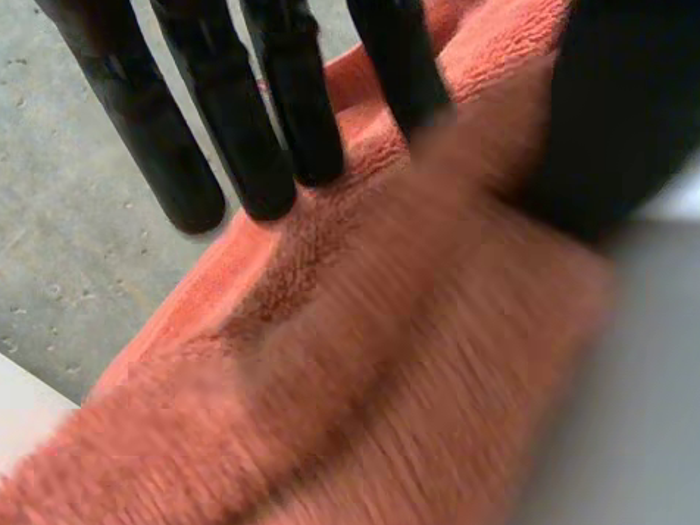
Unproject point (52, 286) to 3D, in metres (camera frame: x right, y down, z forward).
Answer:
(-0.217, 0.017, 0.426)

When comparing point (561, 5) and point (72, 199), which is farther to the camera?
point (72, 199)

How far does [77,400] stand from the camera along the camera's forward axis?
438 millimetres

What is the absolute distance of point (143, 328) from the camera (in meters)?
0.41

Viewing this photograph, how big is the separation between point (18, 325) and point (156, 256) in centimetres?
10.8

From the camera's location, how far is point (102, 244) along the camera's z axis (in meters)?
0.43

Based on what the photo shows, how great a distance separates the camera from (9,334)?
422mm

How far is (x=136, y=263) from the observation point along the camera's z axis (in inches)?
17.31

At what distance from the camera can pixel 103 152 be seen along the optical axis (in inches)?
16.62

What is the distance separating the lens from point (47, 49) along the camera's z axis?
0.40 metres

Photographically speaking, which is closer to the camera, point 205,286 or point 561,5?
point 561,5

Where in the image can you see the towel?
(336, 393)

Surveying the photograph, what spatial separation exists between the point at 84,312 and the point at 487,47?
1.185 ft

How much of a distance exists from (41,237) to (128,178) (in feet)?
0.24

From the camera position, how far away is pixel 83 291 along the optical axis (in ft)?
1.42

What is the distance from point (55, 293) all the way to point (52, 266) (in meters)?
0.02

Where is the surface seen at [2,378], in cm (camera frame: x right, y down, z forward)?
(-23.1, 7.7, 38.8)
